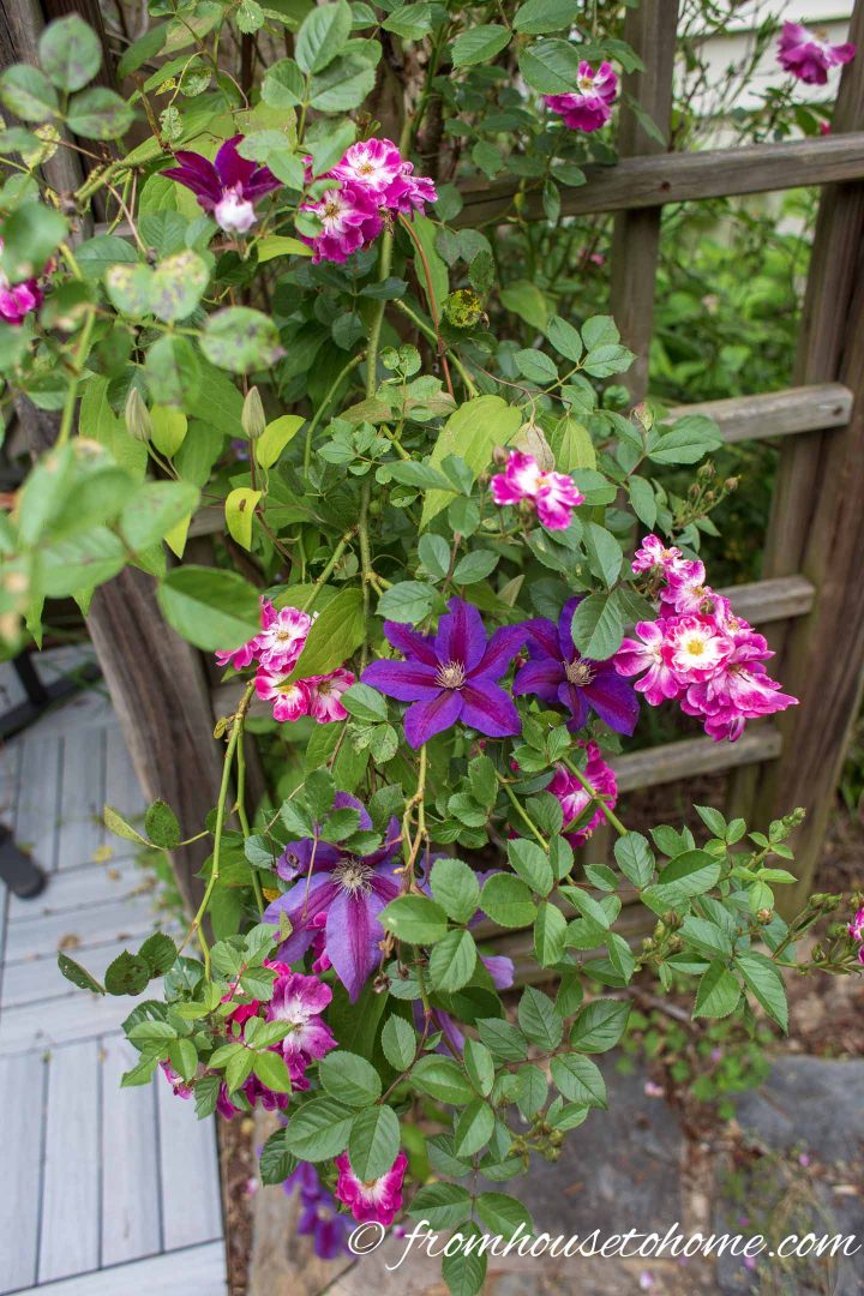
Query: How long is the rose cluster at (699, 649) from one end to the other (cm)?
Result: Approx. 13.9 centimeters
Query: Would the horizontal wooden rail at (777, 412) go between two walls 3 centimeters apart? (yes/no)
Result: No
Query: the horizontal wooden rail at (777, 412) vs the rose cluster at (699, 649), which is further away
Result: The horizontal wooden rail
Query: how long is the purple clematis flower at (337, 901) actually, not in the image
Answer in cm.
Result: Approx. 13.6 centimeters
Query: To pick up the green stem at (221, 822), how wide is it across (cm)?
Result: Approx. 0.4 centimeters
